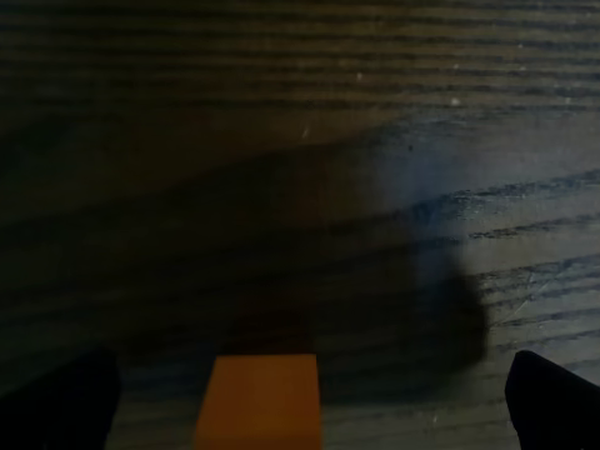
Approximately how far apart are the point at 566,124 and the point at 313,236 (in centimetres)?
6.2

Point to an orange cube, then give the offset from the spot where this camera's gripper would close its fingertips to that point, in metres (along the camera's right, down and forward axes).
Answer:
[261, 403], offset (-0.010, 0.002, -0.009)

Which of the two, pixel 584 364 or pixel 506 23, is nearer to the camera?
pixel 506 23

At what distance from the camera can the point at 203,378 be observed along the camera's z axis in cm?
10.6

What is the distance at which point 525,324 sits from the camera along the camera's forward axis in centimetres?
10.3

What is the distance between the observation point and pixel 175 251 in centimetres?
9.6

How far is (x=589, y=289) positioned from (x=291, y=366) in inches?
3.06

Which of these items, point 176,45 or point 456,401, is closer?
point 176,45

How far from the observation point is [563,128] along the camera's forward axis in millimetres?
89

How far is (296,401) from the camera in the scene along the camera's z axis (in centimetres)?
8.8

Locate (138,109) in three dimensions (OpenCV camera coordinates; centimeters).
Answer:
(-3.4, -2.5, 8.7)

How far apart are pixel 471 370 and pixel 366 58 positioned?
8.3 cm

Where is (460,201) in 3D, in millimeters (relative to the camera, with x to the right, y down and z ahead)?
(37, -5, 94)

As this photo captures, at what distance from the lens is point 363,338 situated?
0.10m

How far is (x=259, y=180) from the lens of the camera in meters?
0.09

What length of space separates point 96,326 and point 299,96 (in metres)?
0.07

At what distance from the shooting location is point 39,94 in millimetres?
86
